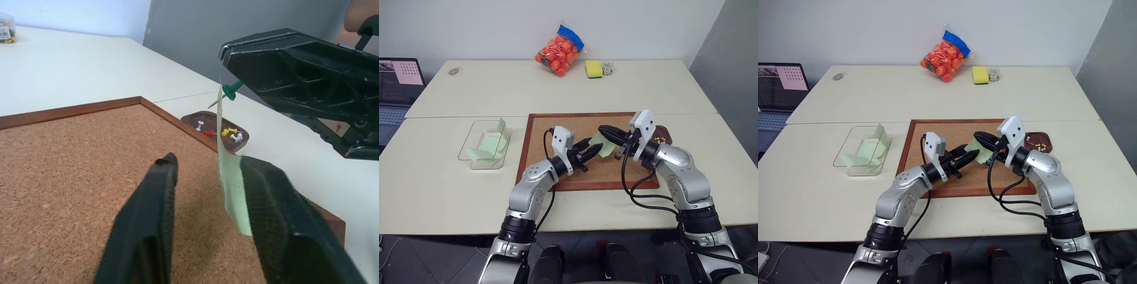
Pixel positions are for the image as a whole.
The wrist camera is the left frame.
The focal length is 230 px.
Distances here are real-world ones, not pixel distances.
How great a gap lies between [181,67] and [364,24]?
0.577 metres

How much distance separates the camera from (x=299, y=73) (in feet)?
0.264

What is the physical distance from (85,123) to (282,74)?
0.686 feet

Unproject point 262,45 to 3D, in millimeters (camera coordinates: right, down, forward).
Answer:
(25, -35, 81)

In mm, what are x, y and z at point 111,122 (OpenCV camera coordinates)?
(-87, -24, 257)

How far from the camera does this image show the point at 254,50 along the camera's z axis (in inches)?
3.12

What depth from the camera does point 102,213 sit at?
15.3 centimetres

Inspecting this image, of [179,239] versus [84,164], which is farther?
[84,164]

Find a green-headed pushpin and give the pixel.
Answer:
[234, 90]

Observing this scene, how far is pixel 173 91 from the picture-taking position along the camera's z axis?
453mm

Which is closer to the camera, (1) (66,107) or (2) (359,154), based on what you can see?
(2) (359,154)

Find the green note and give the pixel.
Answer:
(232, 186)

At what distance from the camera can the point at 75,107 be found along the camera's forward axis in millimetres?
255

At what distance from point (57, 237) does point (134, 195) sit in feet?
0.278

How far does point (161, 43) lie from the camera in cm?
82.8

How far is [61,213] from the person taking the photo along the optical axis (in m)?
0.144

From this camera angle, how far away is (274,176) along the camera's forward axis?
83 millimetres

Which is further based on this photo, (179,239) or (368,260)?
(368,260)

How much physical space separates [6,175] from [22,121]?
0.072m
